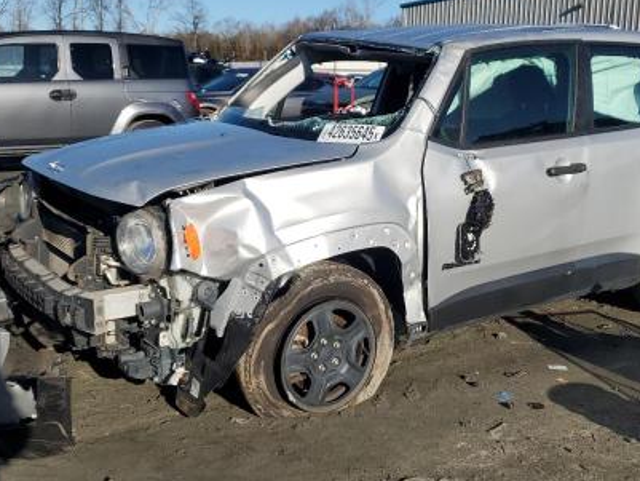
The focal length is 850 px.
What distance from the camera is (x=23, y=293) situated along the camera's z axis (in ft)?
13.1

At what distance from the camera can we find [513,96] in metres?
4.61

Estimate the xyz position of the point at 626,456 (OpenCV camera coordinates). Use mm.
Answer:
(1396, 982, 3807)

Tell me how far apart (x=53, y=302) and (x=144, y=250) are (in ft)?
1.49

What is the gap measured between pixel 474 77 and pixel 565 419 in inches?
71.7

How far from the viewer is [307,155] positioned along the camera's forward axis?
4.02m

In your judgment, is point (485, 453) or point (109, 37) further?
point (109, 37)

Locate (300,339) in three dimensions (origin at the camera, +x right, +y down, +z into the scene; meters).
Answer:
(-0.09, 0.47, 4.08)

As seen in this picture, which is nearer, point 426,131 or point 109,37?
point 426,131

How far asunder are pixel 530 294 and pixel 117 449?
2.36 meters

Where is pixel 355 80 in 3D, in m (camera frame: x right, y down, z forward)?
(0.38, -1.73, 9.17)

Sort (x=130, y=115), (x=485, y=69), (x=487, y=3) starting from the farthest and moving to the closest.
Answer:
(x=487, y=3) → (x=130, y=115) → (x=485, y=69)

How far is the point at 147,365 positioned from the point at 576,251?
259 cm

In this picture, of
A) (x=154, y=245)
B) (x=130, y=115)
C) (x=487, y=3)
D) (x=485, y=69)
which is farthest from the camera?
(x=487, y=3)

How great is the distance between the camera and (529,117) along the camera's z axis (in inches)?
183

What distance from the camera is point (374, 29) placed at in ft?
16.9

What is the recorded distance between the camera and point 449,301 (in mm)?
4386

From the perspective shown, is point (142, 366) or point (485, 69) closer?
point (142, 366)

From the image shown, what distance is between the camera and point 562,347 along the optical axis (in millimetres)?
5200

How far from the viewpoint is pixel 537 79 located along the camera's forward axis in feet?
15.4

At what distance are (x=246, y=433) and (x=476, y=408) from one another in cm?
119

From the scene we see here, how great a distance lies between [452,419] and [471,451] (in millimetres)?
345

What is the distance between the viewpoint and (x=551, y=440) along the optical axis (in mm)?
3998
